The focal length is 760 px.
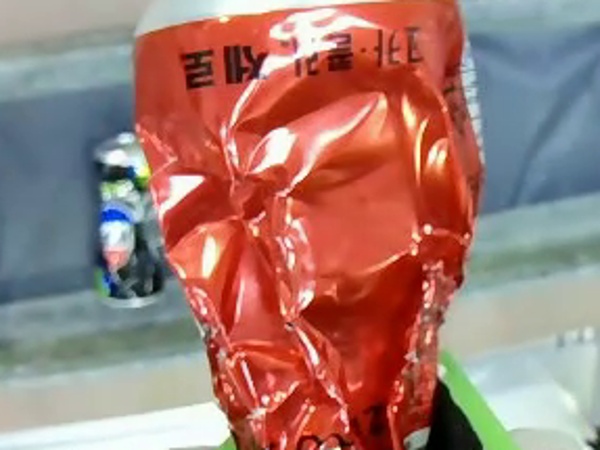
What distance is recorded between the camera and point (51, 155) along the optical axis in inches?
21.17

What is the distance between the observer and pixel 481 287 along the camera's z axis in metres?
0.57

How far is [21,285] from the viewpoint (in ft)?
1.85

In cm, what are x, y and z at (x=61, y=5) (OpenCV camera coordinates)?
(-17.2, -15.5, 51.2)

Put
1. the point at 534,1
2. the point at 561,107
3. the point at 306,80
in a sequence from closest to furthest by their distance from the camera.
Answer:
1. the point at 306,80
2. the point at 534,1
3. the point at 561,107

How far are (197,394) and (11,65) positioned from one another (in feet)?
1.04

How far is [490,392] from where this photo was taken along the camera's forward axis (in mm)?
851

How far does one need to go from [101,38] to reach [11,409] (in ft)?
1.02

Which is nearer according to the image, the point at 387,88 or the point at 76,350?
the point at 387,88

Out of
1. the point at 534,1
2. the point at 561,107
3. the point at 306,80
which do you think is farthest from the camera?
the point at 561,107

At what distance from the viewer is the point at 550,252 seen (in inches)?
24.47

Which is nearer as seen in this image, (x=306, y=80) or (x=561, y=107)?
(x=306, y=80)

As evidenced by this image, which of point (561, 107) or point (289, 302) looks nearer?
point (289, 302)

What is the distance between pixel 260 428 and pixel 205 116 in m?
0.04

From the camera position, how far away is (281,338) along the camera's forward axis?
10.5 centimetres

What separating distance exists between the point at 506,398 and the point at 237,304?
79.6 centimetres

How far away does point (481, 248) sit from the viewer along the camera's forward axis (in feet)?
2.07

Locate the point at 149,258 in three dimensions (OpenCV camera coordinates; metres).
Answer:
(-0.108, 0.024, 0.542)

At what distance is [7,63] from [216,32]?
388 mm

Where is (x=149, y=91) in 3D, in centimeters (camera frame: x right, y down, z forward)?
(-2.3, -2.0, 11.1)

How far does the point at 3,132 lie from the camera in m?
0.52

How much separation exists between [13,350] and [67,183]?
135mm

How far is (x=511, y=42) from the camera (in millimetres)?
589
